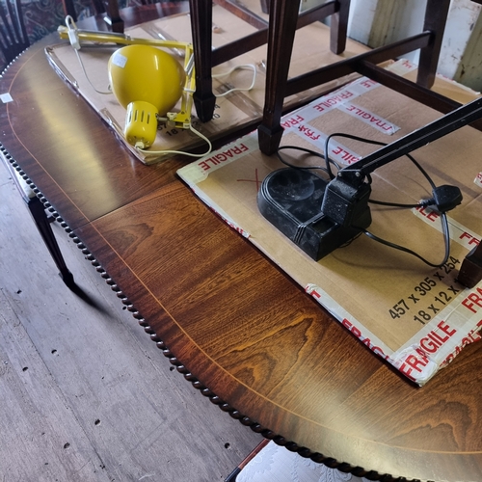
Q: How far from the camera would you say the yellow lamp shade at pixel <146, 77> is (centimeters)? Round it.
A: Looks like 145 cm.
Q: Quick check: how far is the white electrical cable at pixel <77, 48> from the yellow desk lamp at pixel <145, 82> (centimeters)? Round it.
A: Somewhere around 36 cm.
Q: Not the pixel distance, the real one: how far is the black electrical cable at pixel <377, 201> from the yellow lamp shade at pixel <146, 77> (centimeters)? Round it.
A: Around 56 cm.
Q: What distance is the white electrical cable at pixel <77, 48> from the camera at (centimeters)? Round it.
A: The camera is 171 cm from the white electrical cable at pixel <77, 48>.
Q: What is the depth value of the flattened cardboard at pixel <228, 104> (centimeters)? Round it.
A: The camera is 160 cm from the flattened cardboard at pixel <228, 104>.
